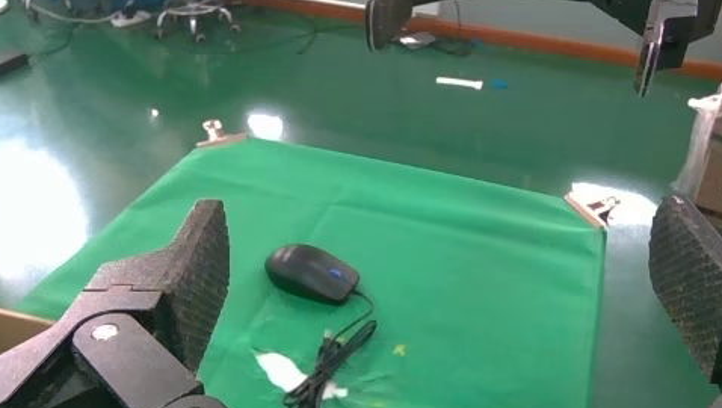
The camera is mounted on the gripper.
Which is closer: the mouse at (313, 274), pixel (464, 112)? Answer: mouse at (313, 274)
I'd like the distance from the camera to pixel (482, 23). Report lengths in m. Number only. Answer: 3.05
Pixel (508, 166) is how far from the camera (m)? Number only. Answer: 2.25
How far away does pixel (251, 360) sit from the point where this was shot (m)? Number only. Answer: 0.64
